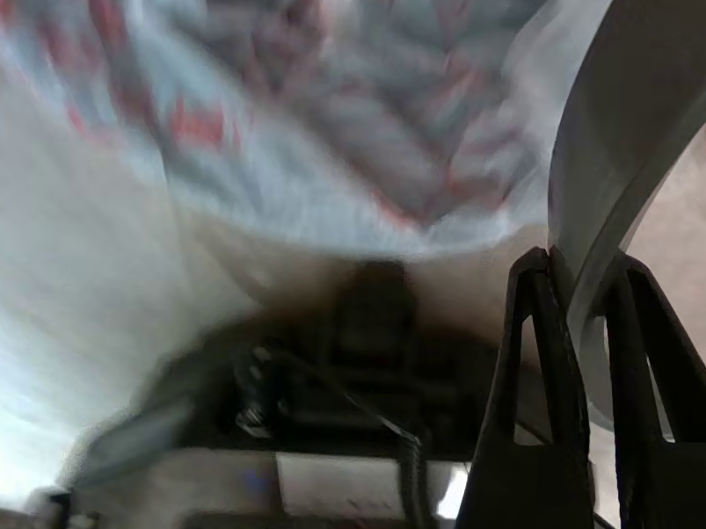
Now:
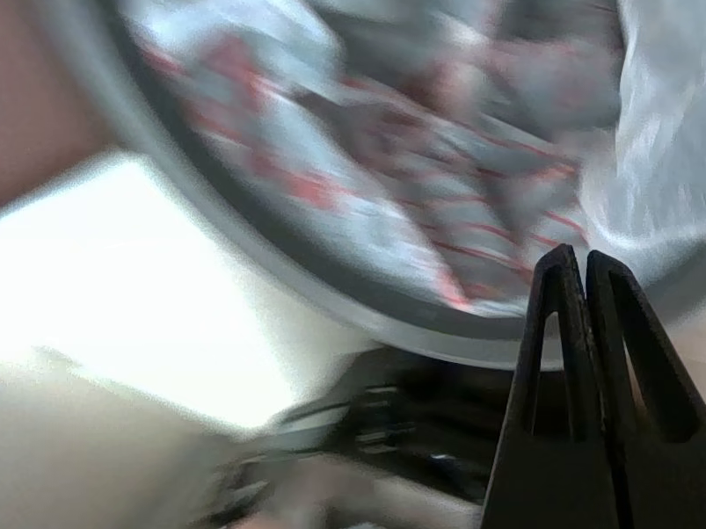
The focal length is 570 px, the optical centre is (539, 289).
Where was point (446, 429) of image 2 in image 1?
[334, 391]
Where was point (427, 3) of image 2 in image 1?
out of view
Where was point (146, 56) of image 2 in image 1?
out of view
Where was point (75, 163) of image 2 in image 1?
out of view
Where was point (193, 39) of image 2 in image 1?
out of view
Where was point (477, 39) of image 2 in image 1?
out of view
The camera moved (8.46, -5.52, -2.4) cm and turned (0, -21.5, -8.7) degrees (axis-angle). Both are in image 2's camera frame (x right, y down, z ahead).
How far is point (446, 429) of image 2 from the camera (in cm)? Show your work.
Same point in image 1: (334, 391)
Lens distortion: small
With the camera's turn undone = (334, 391) rotated by (0, 21.5, 8.7) degrees = (543, 370)
Shift in x = 543 - 446 = 97 px
Pixels from centre = 543 - 539 = 4 px
Depth = (focal length * move right - pixels from centre * move ahead) / shift = (570 * 8.46 - 4 * (-2.4)) / 97 = (4822.2 - (-9.6)) / 97 = 4831.8 / 97 = 49.8 cm
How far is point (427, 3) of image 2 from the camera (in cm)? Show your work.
Same point in image 1: out of view, so can't triangulate
Estimated depth: about 24.4 cm
